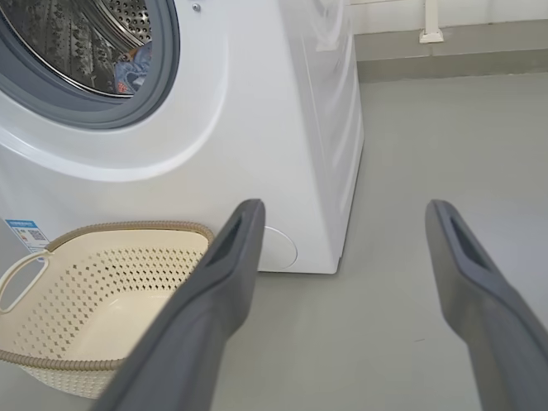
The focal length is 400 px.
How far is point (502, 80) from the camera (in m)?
1.086
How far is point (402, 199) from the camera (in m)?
0.739
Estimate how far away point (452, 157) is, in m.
0.826
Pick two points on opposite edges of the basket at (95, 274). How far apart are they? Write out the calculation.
Physical size ~ 22.3 cm
Edges: (24, 370), (135, 222)
Size in pixels = sqrt((135 - 24)**2 + (370 - 222)**2) = 185 px
